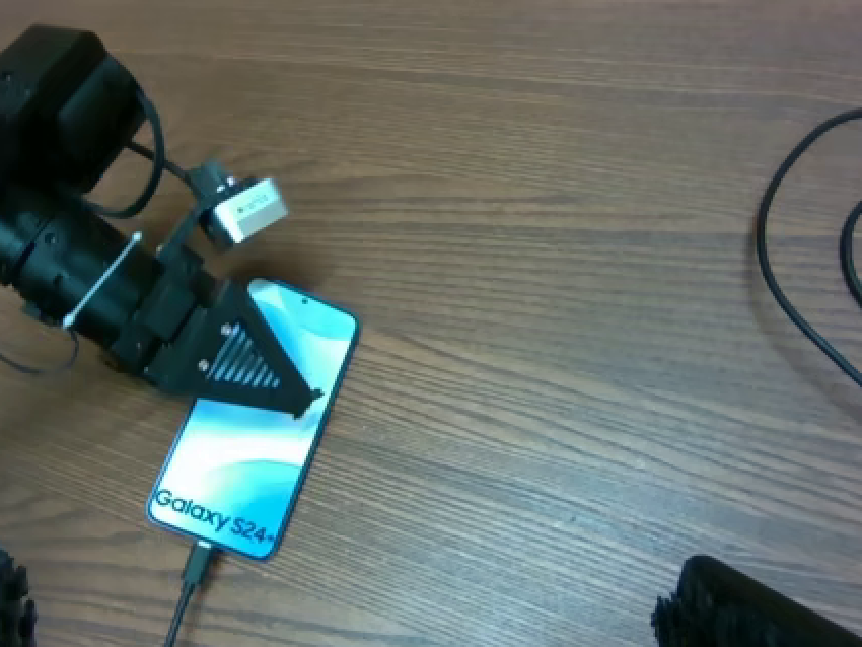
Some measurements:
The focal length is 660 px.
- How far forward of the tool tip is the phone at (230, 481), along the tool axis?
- About 9.4 in
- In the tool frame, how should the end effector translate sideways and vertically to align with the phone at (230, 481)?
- 2.9 in to the left, 6.2 in down
